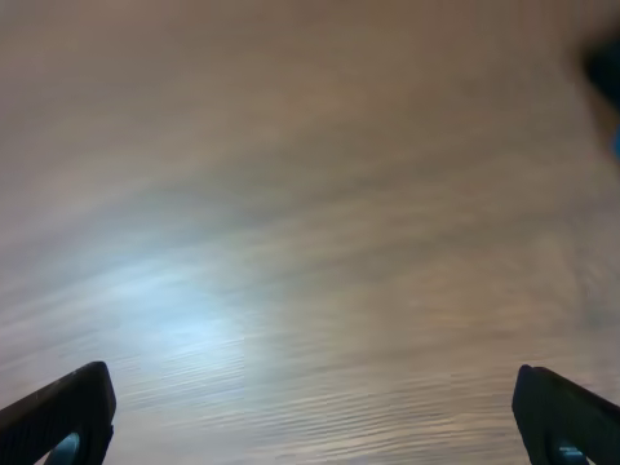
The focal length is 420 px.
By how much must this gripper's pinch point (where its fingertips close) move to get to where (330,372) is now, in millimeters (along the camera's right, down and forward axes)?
(10, 52, 163)

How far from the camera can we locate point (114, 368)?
1.015 feet

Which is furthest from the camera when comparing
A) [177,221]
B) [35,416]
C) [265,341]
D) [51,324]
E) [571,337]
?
[51,324]

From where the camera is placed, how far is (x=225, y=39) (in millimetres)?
306

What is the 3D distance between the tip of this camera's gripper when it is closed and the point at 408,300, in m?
0.163

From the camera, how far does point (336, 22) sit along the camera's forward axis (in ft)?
0.917

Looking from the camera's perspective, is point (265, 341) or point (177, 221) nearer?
point (265, 341)

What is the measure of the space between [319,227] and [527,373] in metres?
0.187

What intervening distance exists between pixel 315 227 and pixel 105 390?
188mm

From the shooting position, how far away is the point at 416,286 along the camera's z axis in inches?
9.72

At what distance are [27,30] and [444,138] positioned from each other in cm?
37.1

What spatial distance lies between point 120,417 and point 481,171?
297mm

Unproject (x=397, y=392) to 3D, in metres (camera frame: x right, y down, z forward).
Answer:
(0.051, 0.094, 0.244)

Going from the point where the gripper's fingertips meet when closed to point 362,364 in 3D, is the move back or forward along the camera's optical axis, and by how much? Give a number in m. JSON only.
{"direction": "forward", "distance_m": 0.157}

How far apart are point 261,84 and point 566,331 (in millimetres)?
243

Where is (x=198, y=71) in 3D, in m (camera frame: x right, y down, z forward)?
(-0.082, -0.119, 0.311)

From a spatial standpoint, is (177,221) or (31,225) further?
(31,225)

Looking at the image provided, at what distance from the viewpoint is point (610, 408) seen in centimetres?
6.9

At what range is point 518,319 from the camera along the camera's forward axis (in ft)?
0.746

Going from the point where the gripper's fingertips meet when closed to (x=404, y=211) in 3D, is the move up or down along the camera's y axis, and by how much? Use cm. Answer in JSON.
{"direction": "up", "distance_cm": 4.7}

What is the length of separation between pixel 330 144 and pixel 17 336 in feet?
0.966

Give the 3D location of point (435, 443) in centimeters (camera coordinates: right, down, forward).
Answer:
(7.2, 12.0, 23.5)

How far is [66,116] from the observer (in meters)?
0.348

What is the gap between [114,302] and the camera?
0.315 meters

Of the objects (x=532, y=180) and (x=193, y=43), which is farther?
(x=193, y=43)

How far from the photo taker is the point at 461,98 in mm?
249

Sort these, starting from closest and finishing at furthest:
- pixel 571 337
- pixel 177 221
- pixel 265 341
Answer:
1. pixel 571 337
2. pixel 265 341
3. pixel 177 221
